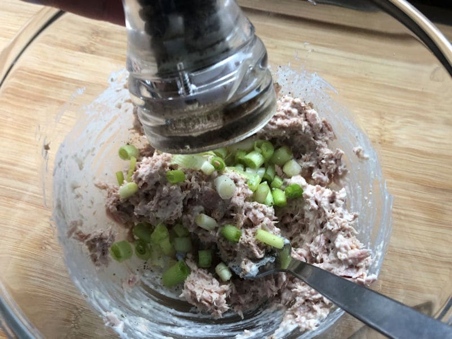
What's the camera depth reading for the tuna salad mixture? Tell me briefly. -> Somewhere near 29.6 cm.
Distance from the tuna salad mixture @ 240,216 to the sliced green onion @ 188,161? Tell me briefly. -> I get 3.5 cm.
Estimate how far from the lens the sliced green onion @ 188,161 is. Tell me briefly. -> Approximately 29.7 cm.
